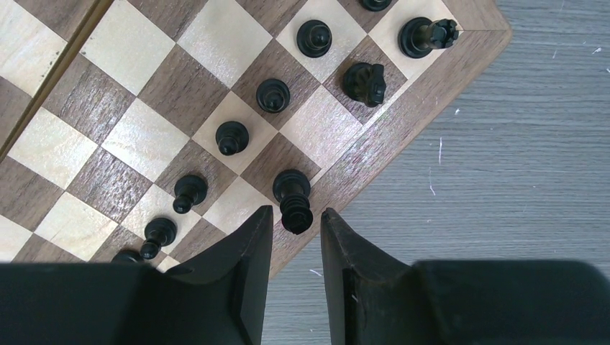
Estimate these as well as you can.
Q: Looking at the image, is the small wooden chessboard at (x=130, y=73) situated on the gripper's left or right?
A: The answer is left.
